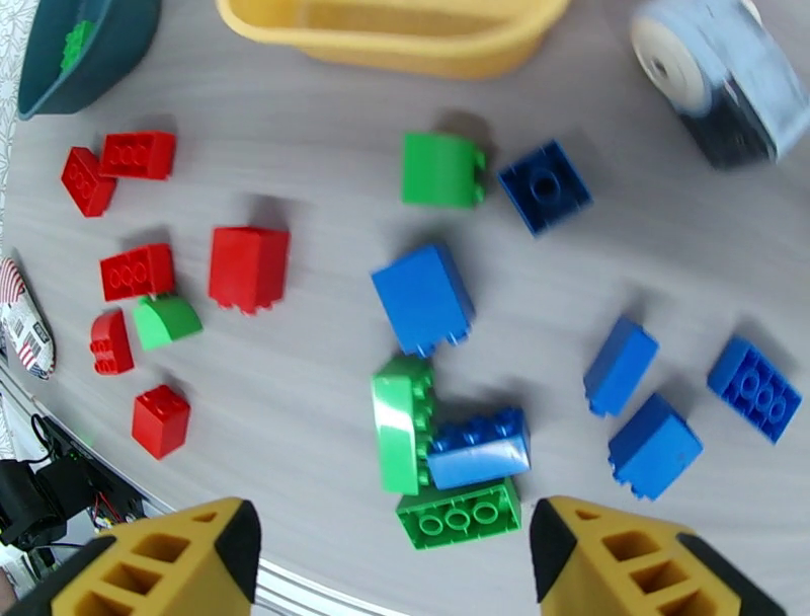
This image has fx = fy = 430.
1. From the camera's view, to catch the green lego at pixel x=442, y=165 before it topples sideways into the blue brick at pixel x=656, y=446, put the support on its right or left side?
Right
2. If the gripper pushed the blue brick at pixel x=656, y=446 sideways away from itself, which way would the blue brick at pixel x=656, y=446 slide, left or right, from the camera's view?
Right
